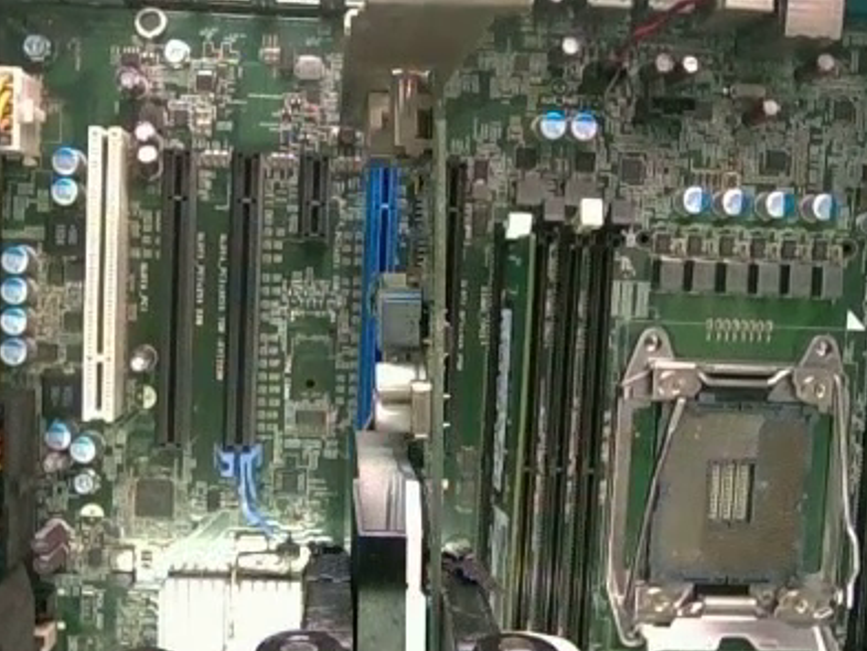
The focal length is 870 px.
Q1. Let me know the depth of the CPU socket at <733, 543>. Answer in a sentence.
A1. Relative to the camera, the CPU socket at <733, 543> sits at a depth of 27.8 cm.

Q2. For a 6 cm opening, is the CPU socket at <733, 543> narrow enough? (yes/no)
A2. no

